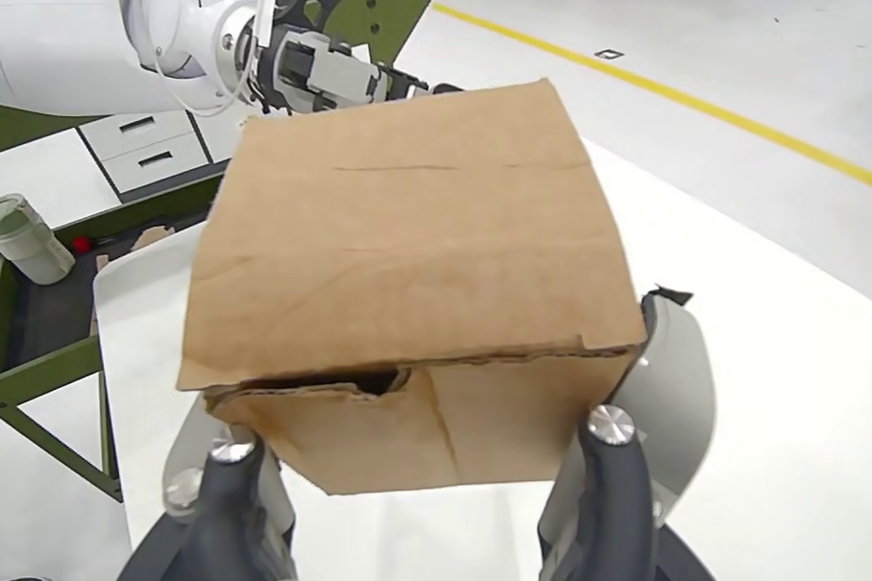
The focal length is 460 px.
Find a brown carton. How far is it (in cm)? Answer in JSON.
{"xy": [412, 302], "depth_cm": 8.6}
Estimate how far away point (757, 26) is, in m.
2.516
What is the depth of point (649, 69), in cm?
223.3
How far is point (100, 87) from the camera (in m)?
0.338
